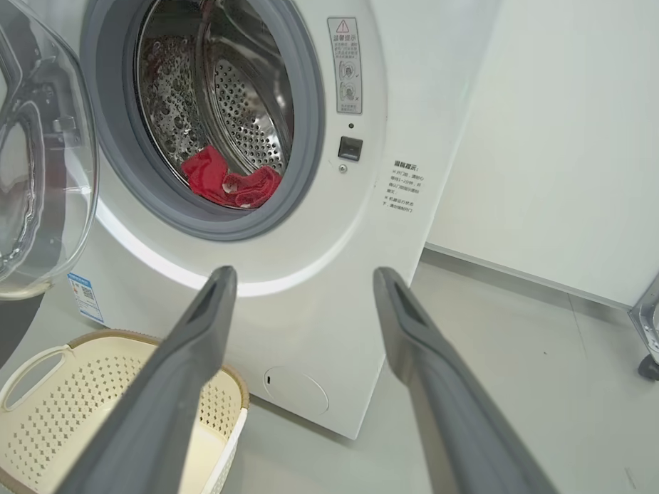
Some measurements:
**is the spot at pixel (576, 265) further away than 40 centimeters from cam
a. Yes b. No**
a.

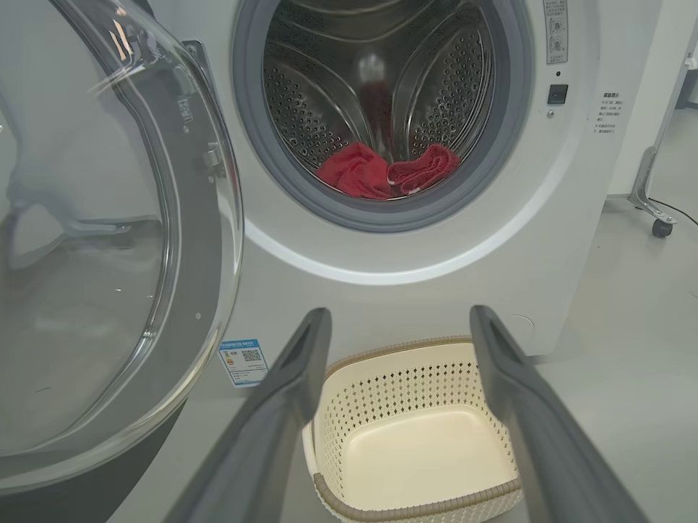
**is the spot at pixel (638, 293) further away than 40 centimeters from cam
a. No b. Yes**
b.

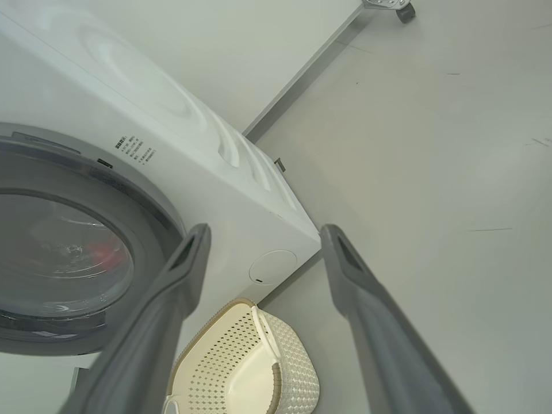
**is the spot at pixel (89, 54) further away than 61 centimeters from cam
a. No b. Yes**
a.

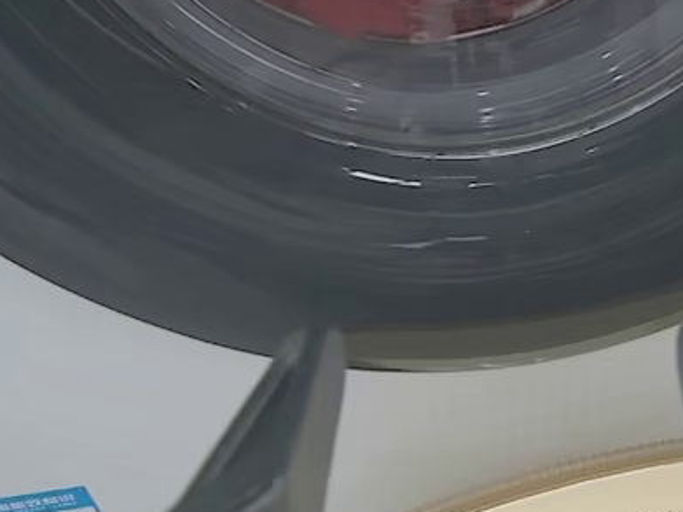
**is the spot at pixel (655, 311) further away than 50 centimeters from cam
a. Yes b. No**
b.

